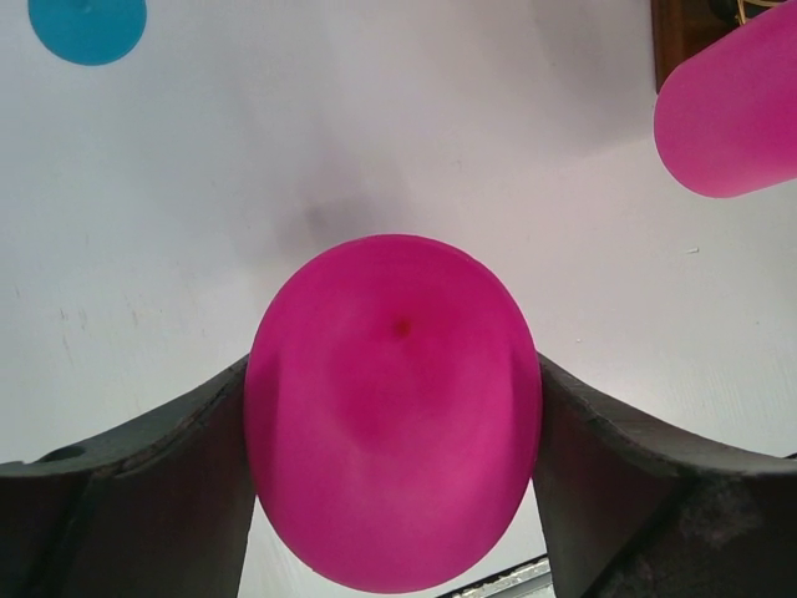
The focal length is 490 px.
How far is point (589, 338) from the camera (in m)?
0.362
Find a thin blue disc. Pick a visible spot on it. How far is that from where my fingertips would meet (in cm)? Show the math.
Where the fingertips would meet: pixel (394, 360), depth ≈ 14.9 cm
Thin blue disc: pixel (87, 31), depth ≈ 32.7 cm
Ahead = object depth - fingertip depth = 32.7 - 14.9 = 17.8 cm
Right of the fingertips ≈ -21.2 cm
Down from the fingertips ≈ -20.1 cm
Distance = √(ahead² + right² + down²) = √(17.8² + (-21.2)² + (-20.1)²) = 34.2 cm
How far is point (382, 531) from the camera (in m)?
0.114
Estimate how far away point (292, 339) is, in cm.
11.4
